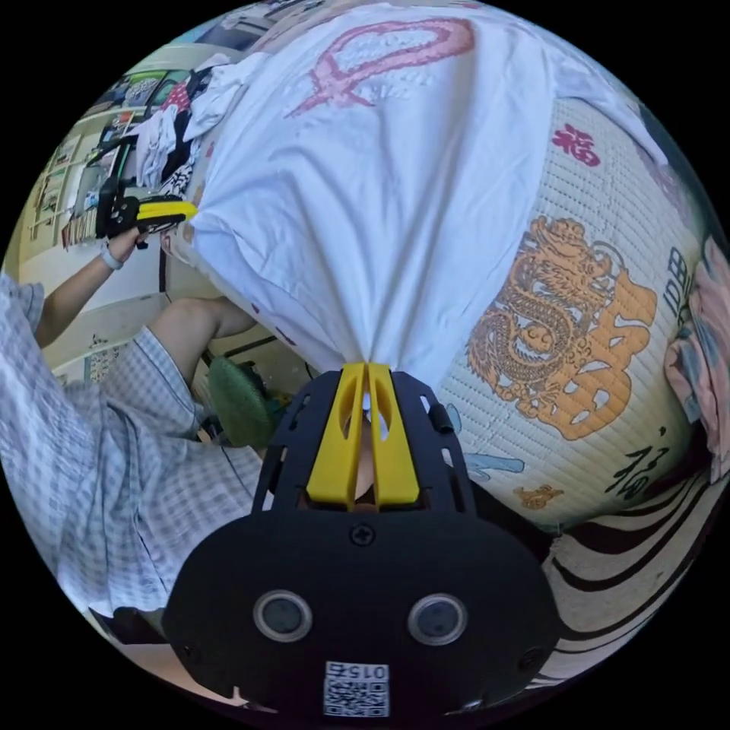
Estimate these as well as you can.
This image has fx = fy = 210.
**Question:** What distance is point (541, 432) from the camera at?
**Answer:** 16.1 centimetres

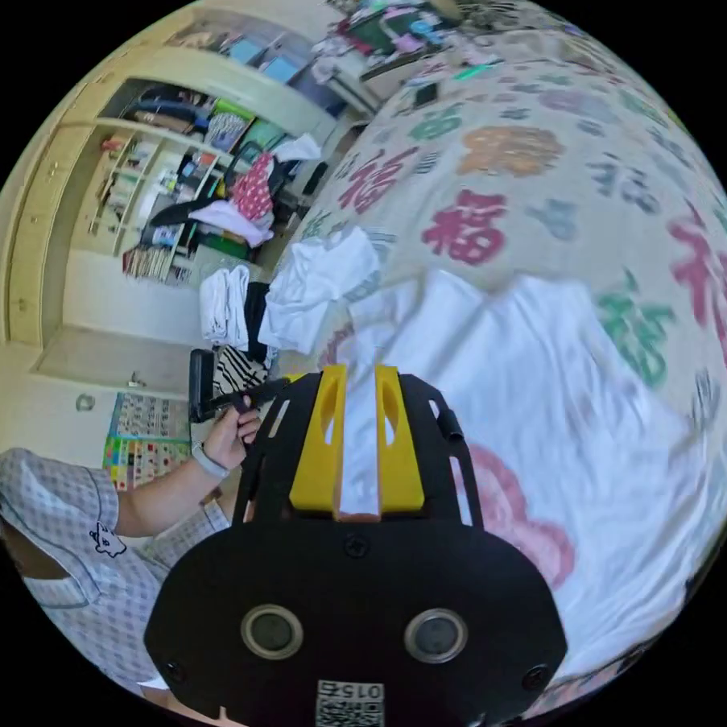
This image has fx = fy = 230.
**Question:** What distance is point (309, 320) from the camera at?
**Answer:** 35.4 centimetres

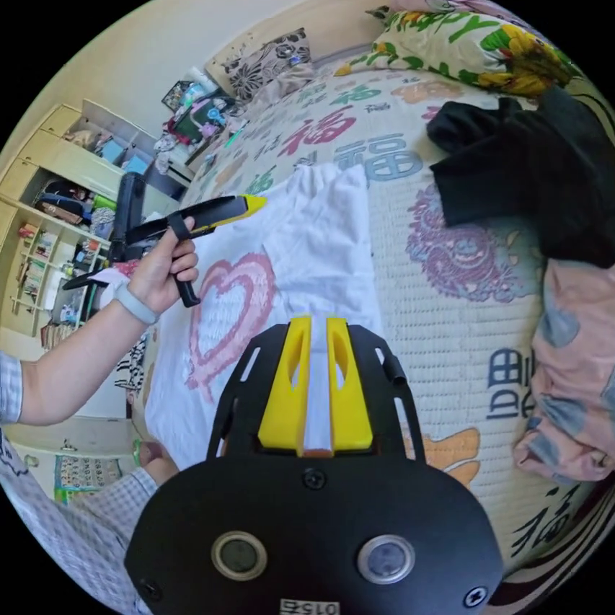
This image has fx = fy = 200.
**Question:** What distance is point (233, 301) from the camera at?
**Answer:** 36.1 centimetres

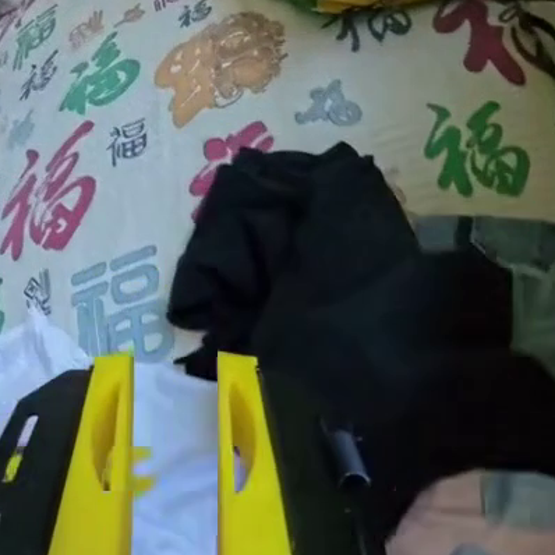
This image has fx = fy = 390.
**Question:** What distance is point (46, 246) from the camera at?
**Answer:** 54.6 centimetres

